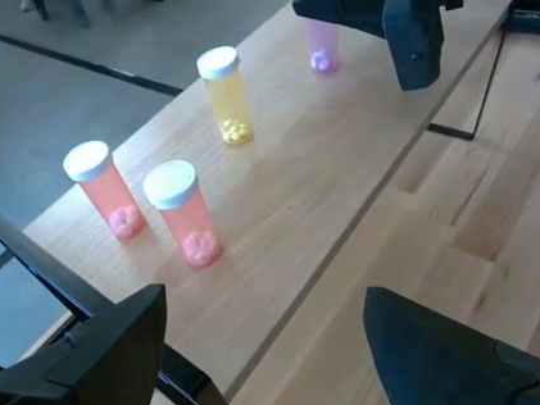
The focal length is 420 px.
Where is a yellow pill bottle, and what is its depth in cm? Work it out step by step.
Pixel: (217, 63)
Endpoints: (213, 48), (244, 142)
Size in pixels = √((244 - 213)² + (142 - 48)²) = 99 px
Actual size ≈ 6.6 cm
Depth = focal length × actual size / size in pixels = 420 × 6.6 / 99 = 28.0 cm
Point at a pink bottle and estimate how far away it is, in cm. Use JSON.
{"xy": [89, 165], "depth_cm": 22.1}
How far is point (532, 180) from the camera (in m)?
0.40
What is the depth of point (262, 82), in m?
0.34
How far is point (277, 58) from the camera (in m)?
0.36
